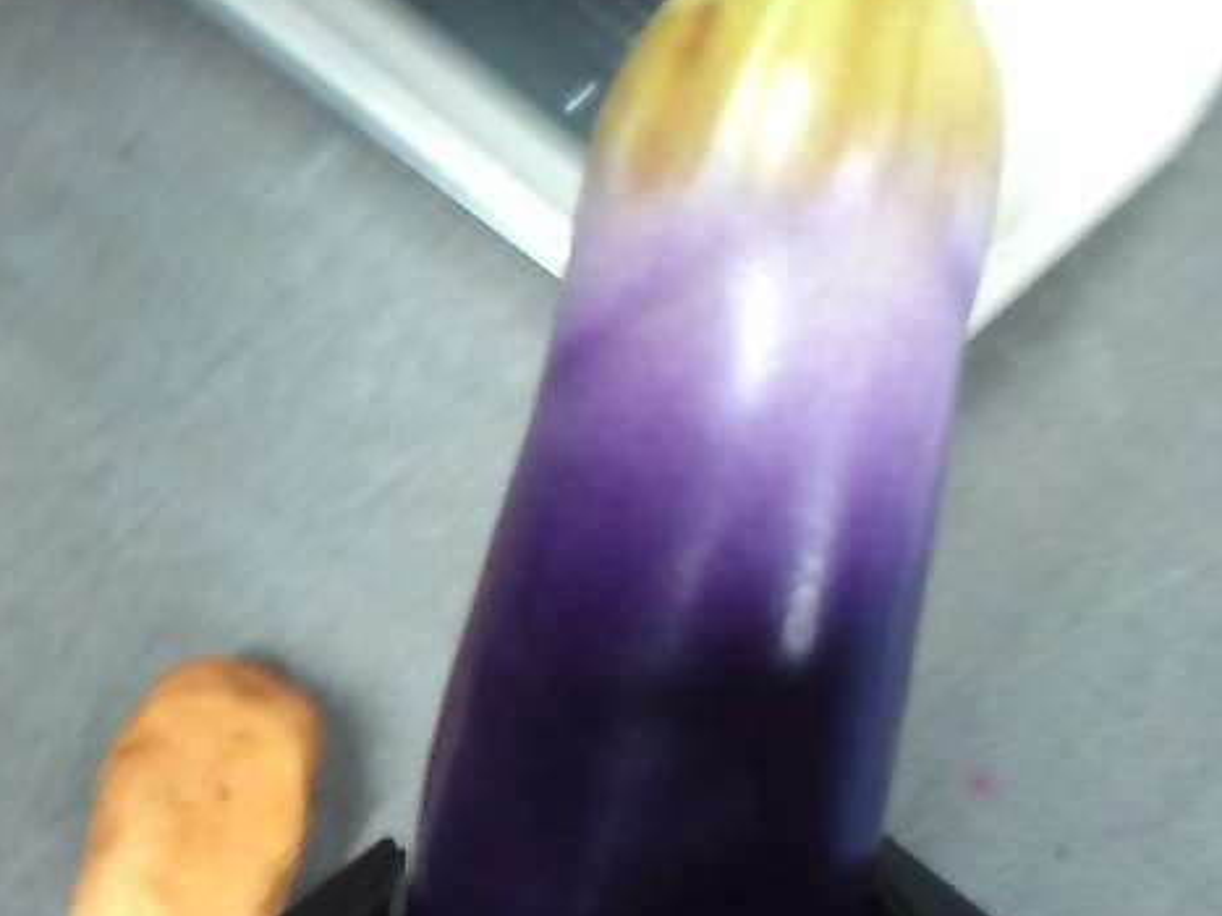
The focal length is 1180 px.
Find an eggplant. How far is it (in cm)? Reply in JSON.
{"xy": [665, 747], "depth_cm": 8.5}
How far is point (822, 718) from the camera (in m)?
0.088
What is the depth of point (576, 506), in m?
0.090
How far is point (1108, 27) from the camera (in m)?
0.258
